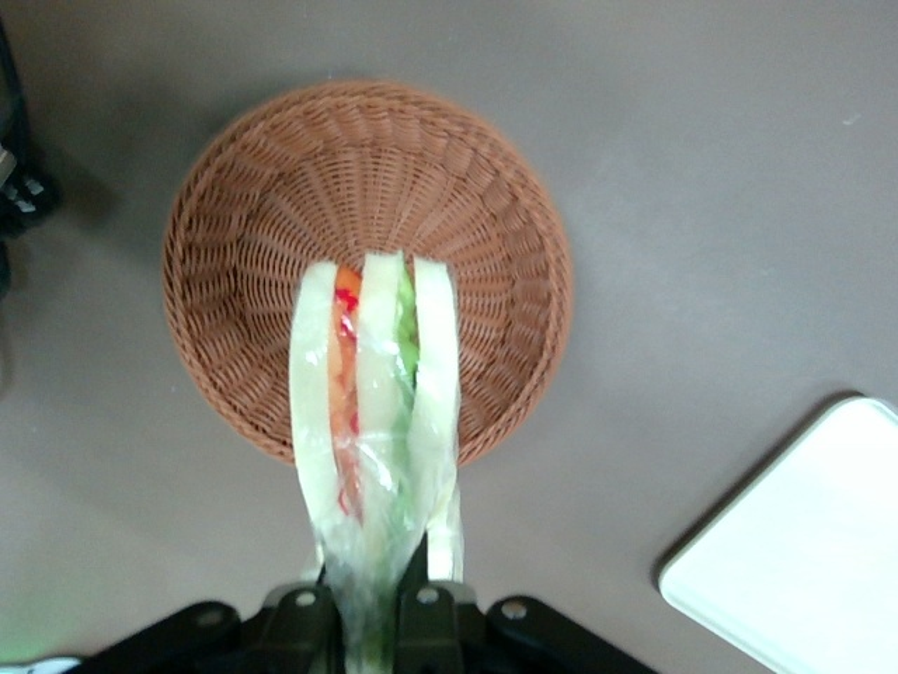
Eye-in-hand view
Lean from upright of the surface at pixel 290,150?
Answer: Approx. 30°.
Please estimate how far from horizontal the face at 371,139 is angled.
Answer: Approx. 57°.
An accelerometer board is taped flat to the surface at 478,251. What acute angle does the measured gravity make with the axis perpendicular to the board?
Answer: Approx. 6°.
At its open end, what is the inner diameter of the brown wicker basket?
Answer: Approx. 0.266 meters.
